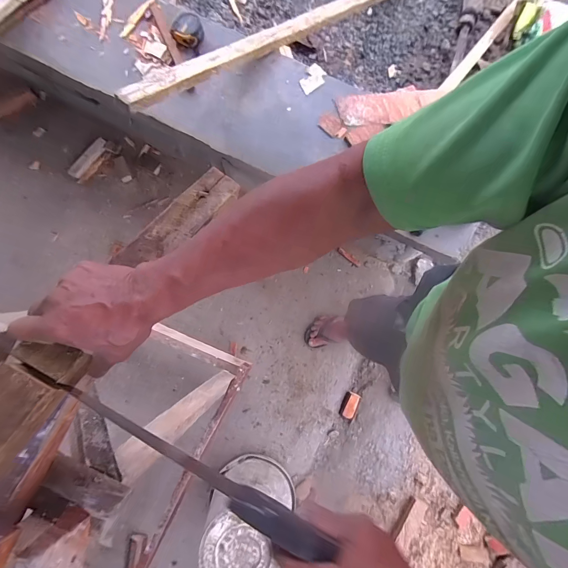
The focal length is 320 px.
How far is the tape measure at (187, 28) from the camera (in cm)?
89.7
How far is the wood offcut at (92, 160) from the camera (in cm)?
133.9
